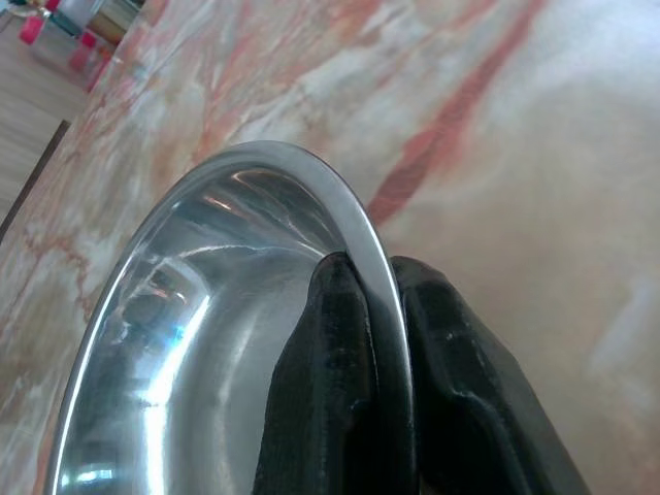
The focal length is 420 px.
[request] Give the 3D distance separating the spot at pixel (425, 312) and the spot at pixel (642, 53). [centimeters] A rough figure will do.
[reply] ~10 centimeters
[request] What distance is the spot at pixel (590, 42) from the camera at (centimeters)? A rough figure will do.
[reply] ~12 centimeters
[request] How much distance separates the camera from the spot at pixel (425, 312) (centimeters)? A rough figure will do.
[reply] ~7 centimeters
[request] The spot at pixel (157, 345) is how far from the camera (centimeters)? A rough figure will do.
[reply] ~18 centimeters
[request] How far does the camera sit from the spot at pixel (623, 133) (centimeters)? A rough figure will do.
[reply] ~10 centimeters
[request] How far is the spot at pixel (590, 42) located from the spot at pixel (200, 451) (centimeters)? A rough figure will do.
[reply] ~19 centimeters
